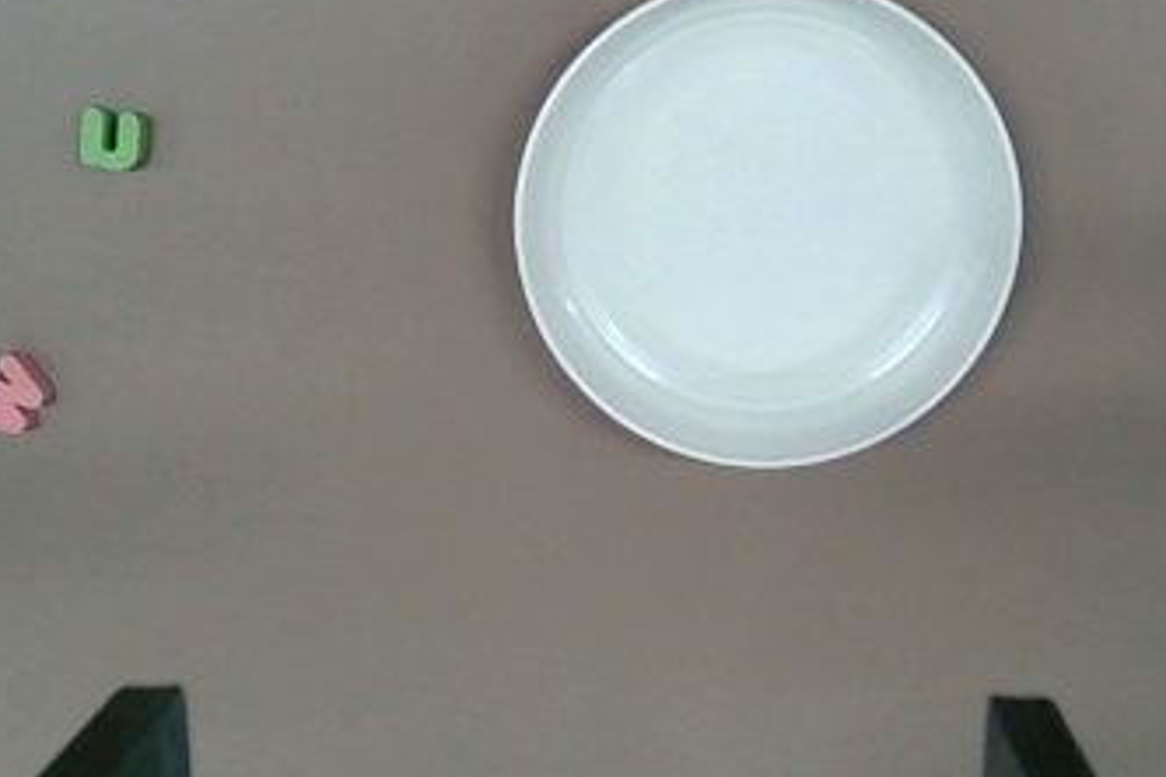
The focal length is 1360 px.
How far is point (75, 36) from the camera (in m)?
0.540
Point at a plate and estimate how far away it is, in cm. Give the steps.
Position in the image: (768, 183)
Opposite edges: (516, 220), (1020, 220)
Span in pixels = 1020 − 516 = 504 px
True span ≈ 19.8 cm
Depth = focal length × true span ÷ span in pixels = 1360 × 19.8 ÷ 504 = 53.4 cm
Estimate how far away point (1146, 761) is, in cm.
60.5
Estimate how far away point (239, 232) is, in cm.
55.6
